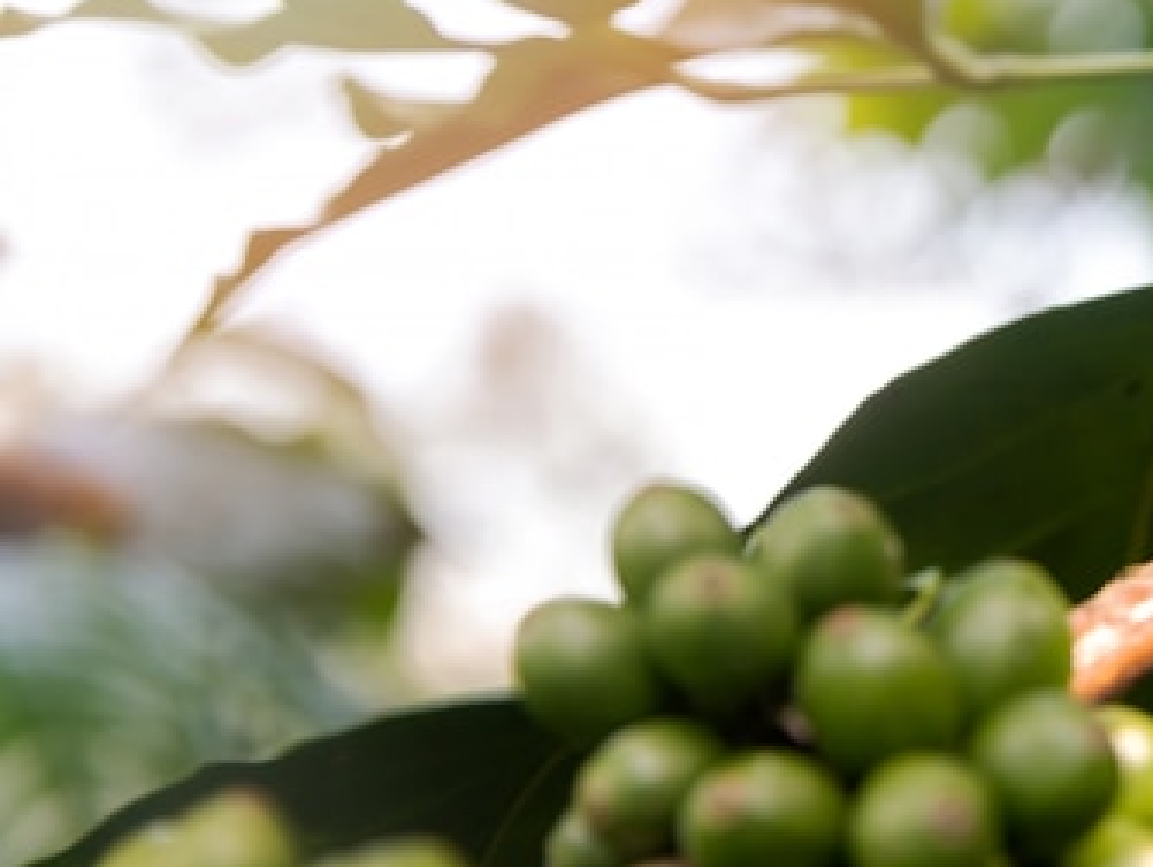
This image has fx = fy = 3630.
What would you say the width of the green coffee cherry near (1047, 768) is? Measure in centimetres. 1.2 centimetres
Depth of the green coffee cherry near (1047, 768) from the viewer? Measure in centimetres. 26.4 centimetres
